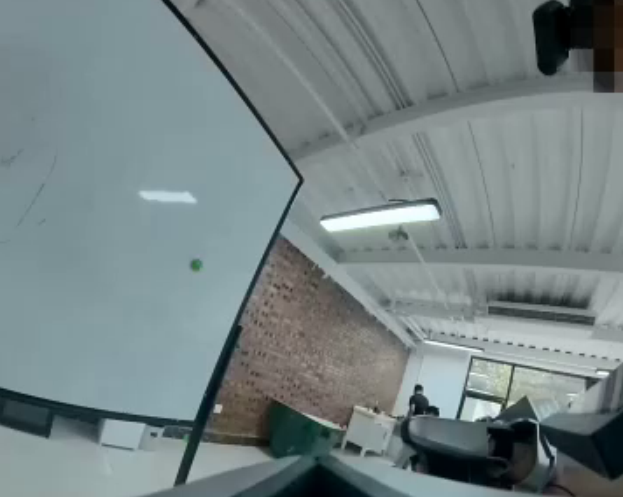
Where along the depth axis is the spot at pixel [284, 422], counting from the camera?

3.08 m.

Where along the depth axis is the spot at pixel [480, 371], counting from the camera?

5.56 m.

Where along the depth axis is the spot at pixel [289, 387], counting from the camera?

3.63 m.

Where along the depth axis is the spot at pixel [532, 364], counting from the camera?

4.85 m.

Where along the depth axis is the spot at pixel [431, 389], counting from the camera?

5.87 m.

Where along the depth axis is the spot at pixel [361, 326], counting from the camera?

5.15 m.

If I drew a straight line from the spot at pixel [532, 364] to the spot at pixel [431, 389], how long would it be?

2.71 m.

